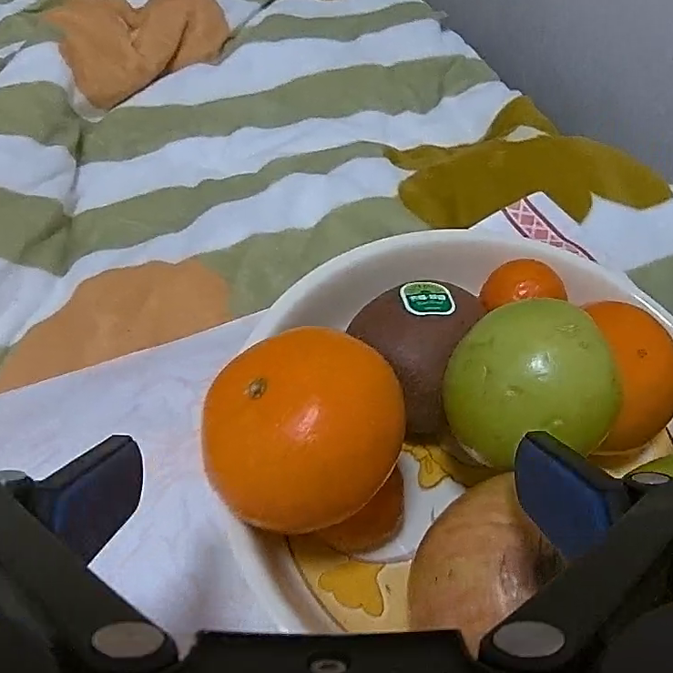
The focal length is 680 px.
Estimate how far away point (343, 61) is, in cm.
73.7
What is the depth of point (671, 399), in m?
0.227
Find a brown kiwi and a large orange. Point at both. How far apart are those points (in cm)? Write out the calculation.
Brown kiwi: pixel (413, 323), depth ≈ 23.2 cm
Large orange: pixel (302, 430), depth ≈ 17.0 cm
Difference across the image ≈ 4.3 cm
Depth difference = 23.2 - 17.0 = 6.2 cm
Distance = √(difference across the image² + depth difference²) = √(4.3² + 6.2²) = 7.5 cm
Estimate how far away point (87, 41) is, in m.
0.667
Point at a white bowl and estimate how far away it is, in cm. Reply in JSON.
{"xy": [328, 294], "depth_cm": 25.5}
